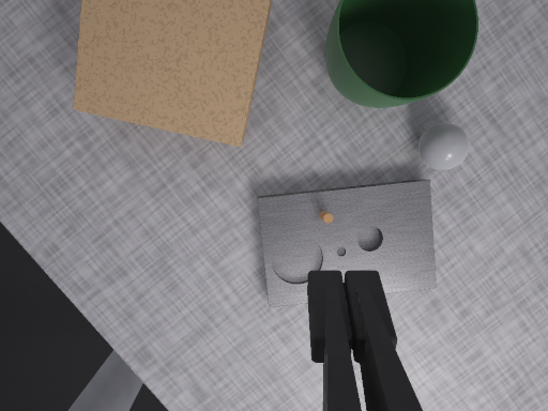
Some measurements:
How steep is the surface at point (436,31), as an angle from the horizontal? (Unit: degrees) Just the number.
84
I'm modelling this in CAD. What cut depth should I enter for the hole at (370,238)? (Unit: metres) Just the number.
0.009
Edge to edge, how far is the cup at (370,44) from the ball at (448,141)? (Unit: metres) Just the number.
0.034
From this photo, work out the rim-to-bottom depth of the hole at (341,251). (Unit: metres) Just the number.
0.004
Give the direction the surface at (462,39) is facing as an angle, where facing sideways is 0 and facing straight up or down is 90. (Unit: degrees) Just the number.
1
